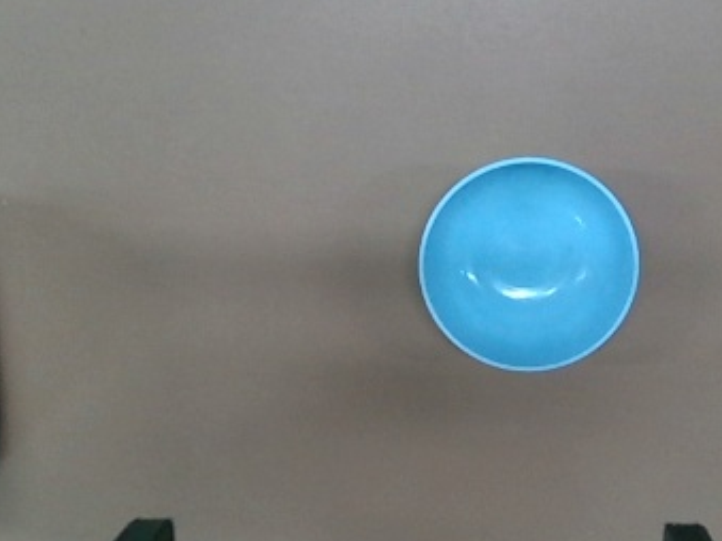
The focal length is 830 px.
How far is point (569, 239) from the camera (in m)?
0.550
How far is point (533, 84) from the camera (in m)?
0.539
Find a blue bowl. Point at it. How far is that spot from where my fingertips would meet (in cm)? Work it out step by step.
Where the fingertips would meet: at (423, 540), depth ≈ 16.4 cm
Blue bowl: at (527, 246), depth ≈ 55.3 cm
Forward = object depth - fingertip depth = 55.3 - 16.4 = 38.9 cm
Right of the fingertips ≈ 4.5 cm
Down from the fingertips ≈ -5.1 cm
Straight-line distance = √(forward² + right² + down²) = √(38.9² + 4.5² + (-5.1)²) = 39.5 cm
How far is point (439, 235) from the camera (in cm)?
53.7
